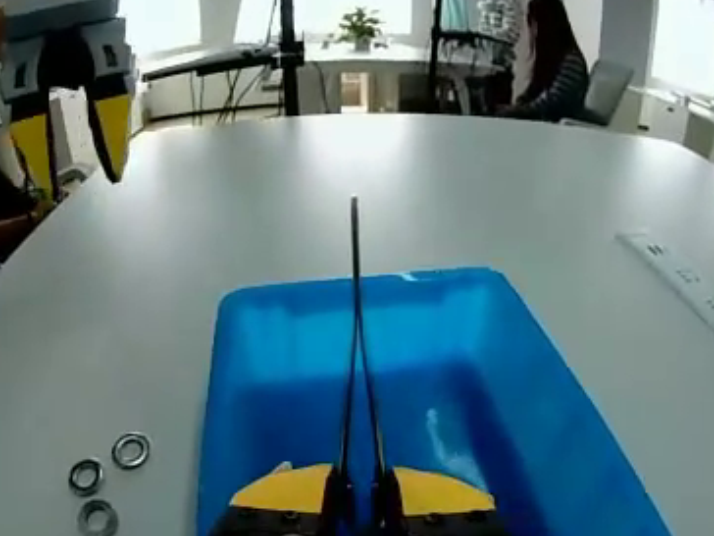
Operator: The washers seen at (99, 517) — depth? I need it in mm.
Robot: 121 mm
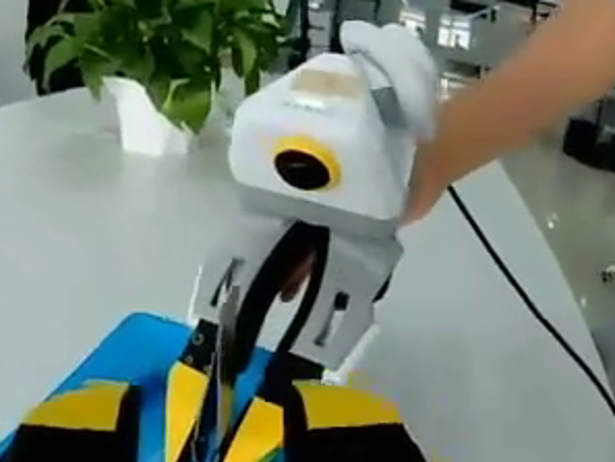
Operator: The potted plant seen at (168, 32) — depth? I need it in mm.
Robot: 507 mm
